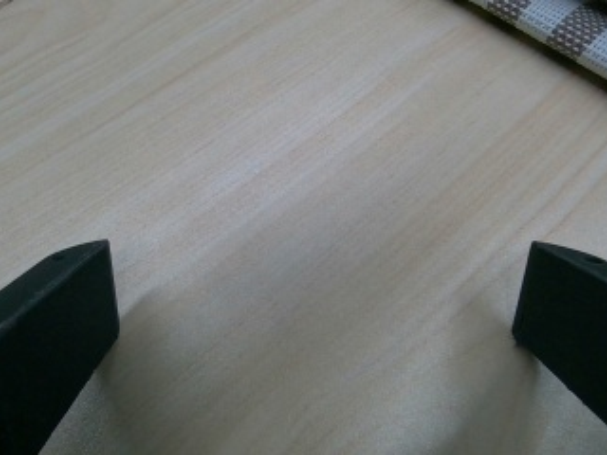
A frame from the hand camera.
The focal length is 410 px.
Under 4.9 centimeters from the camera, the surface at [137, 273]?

no

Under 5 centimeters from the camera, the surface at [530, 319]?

no

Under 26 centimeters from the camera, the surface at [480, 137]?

yes

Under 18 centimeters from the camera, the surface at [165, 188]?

yes

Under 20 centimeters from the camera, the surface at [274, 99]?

yes

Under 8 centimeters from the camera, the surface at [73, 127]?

no

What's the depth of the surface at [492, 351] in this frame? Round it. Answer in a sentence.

Seen from the camera, the surface at [492, 351] lies at a depth of 10 centimeters.

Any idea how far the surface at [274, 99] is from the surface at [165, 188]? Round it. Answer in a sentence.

The surface at [274, 99] and the surface at [165, 188] sit about 5 centimeters from each other.

